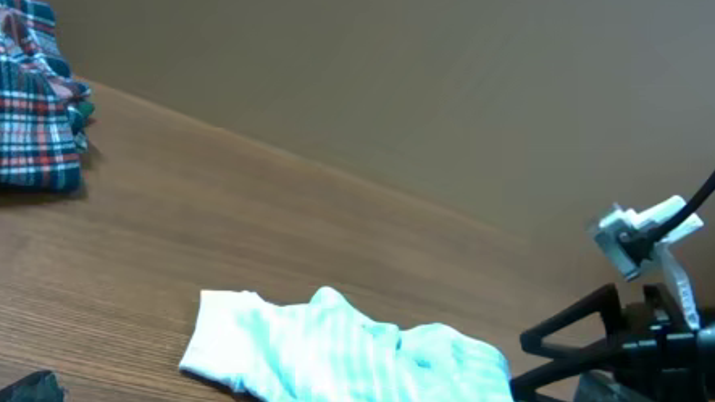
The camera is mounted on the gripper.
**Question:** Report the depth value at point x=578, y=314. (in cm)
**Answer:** 39.0

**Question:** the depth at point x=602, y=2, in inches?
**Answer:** 23.1

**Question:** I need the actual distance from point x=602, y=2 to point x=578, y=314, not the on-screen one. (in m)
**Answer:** 0.370

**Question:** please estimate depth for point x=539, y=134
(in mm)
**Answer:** 664

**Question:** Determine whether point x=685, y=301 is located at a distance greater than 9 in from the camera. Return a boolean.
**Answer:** True

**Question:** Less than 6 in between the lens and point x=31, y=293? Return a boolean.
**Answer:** False

